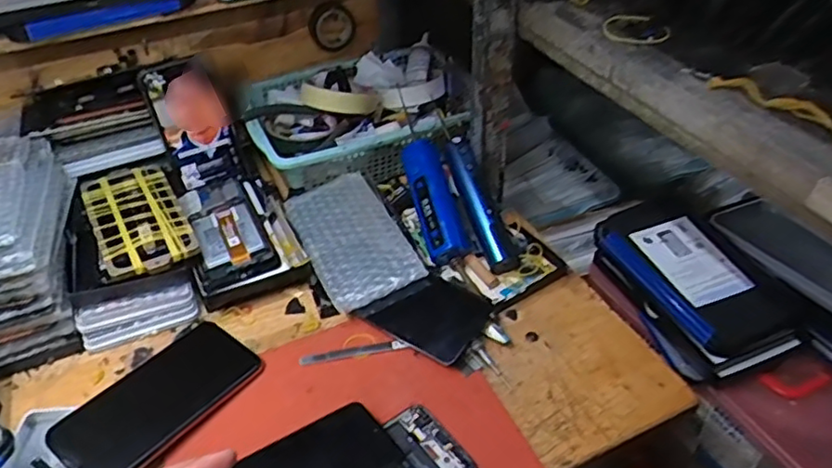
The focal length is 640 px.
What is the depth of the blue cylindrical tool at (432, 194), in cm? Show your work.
Edges: (413, 140), (454, 258)
Actual size across the view ≈ 12.7 cm
Size in pixels = √((454 − 413)² + (258 − 140)²) = 125 px
Depth = focal length × actual size / size in pixels = 640 × 12.7 / 125 = 65.0 cm
